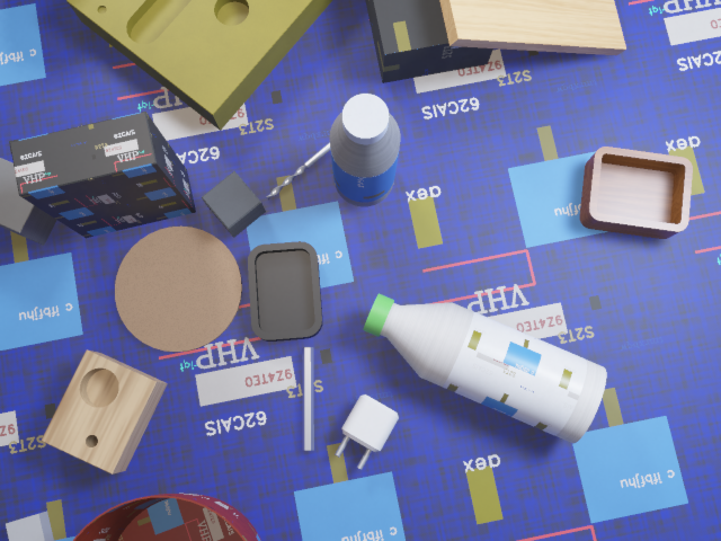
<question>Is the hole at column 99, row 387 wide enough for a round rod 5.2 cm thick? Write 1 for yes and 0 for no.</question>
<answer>0</answer>
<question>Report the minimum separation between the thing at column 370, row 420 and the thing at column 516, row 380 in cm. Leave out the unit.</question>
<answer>3.2</answer>
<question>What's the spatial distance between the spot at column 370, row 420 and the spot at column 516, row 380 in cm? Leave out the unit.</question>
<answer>11.2</answer>
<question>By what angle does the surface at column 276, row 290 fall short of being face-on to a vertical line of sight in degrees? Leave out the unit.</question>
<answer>0</answer>
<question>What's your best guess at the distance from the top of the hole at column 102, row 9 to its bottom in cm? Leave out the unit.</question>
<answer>0.3</answer>
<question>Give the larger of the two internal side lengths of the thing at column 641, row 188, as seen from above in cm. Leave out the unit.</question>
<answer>6.5</answer>
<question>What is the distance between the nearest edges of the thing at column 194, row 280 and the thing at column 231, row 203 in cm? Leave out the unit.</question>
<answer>0.9</answer>
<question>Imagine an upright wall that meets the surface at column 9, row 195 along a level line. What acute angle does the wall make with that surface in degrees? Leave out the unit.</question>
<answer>90</answer>
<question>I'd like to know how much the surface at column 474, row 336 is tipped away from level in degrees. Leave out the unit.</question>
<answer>20</answer>
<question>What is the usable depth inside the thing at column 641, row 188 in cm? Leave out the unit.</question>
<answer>2.4</answer>
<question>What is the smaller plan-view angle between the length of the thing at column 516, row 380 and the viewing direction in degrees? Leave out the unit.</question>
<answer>68</answer>
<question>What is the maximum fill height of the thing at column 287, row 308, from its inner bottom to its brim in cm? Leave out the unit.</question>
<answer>1.0</answer>
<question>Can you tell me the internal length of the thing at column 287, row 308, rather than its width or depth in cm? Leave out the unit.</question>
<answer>6.4</answer>
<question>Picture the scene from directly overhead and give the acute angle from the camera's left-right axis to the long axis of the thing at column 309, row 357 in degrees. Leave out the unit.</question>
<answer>89</answer>
